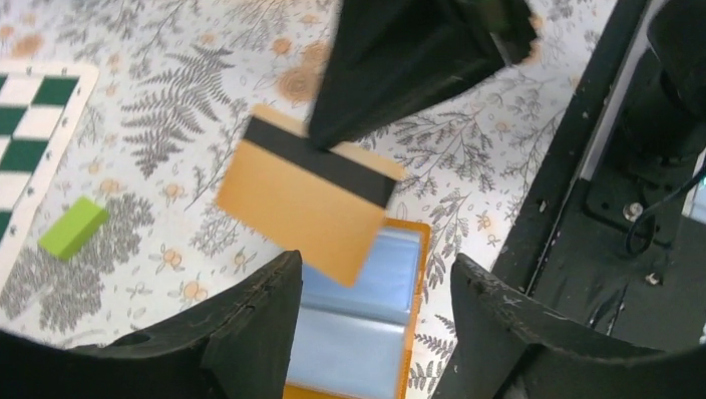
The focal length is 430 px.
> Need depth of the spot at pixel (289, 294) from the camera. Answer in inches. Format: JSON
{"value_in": 5}
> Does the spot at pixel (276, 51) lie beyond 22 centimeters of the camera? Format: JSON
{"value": true}
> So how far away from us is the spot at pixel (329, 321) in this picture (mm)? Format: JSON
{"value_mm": 305}
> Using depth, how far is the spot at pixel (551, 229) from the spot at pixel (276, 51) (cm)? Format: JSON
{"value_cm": 31}
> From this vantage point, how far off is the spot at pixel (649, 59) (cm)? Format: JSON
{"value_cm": 39}
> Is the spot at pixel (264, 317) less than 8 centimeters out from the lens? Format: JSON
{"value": false}
